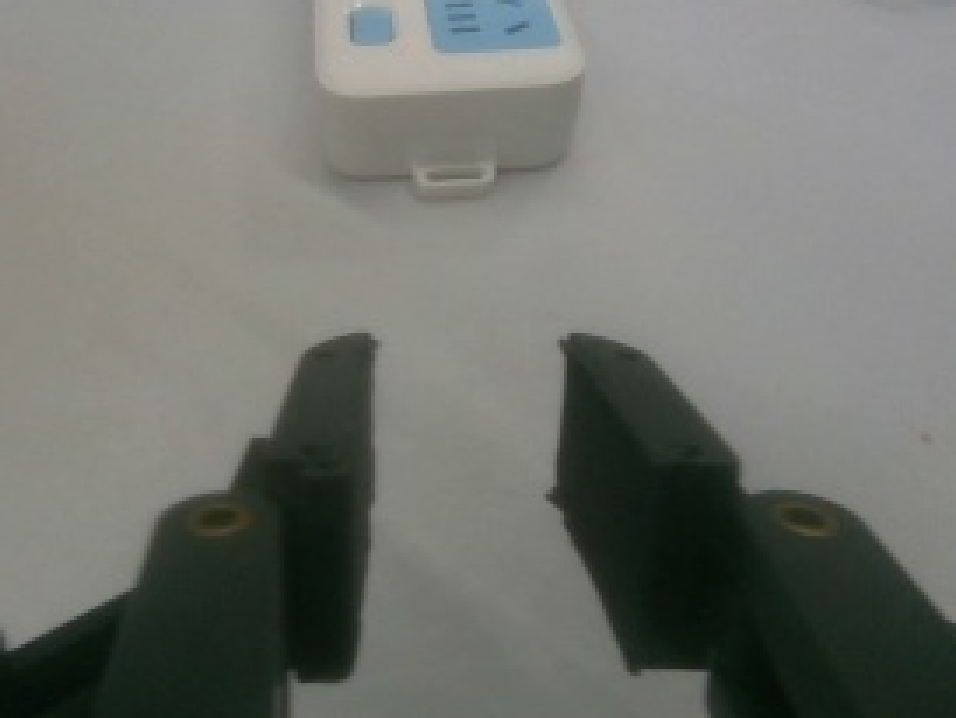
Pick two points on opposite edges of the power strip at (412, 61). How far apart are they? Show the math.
Actual span ≈ 6.9 cm
Opposite edges: (316, 61), (583, 61)
Span in the image = 583 - 316 = 267 px
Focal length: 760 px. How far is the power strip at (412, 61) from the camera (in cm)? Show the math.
Distance = focal length * actual span / span in the image = 760 * 6.9 / 267 = 19.6 cm
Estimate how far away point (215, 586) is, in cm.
6.1
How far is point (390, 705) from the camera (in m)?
0.132
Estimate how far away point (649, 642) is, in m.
0.076
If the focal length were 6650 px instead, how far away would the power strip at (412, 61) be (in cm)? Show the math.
Distance = focal length * actual span / span in the image = 6650 * 6.9 / 267 = 171.9 cm
